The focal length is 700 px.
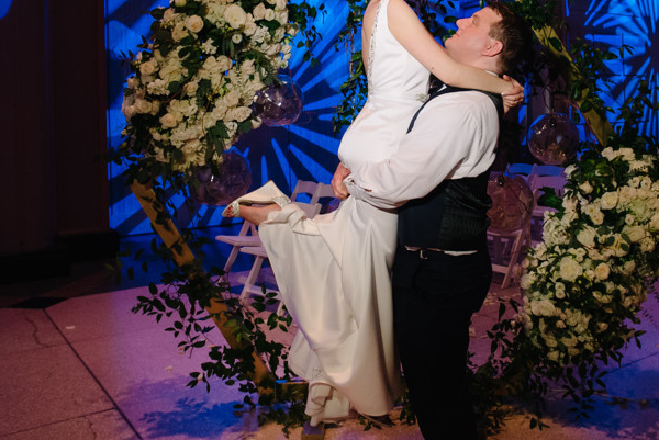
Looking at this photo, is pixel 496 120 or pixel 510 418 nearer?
pixel 496 120

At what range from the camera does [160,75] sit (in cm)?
256

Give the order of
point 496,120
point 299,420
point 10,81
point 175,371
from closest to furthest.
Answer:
point 496,120
point 299,420
point 175,371
point 10,81

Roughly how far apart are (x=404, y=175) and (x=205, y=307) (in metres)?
1.34

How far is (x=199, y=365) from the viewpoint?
12.0 ft

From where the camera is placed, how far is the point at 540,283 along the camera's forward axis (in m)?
2.66

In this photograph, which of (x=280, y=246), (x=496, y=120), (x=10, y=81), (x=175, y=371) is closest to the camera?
(x=496, y=120)

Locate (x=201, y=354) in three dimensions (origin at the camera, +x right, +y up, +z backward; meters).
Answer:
(-0.69, -0.72, -3.83)

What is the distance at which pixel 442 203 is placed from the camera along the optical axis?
6.27 feet

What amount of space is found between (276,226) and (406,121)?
57 cm

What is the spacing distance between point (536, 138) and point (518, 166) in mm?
6187

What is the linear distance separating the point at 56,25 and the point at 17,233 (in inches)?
78.0

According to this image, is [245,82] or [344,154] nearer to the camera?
[344,154]

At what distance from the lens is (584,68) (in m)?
2.79

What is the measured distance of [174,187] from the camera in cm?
265

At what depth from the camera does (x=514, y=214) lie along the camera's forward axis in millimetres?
2961

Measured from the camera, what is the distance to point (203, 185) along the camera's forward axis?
2624 mm

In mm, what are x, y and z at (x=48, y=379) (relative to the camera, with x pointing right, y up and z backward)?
(-1371, -771, -3508)

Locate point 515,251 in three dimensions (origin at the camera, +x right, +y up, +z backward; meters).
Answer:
(1.28, -0.21, -4.79)

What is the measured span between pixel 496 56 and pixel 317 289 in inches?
36.7

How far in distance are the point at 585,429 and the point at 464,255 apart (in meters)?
1.30

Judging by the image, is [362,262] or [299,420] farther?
[299,420]

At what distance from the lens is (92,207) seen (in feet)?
21.4
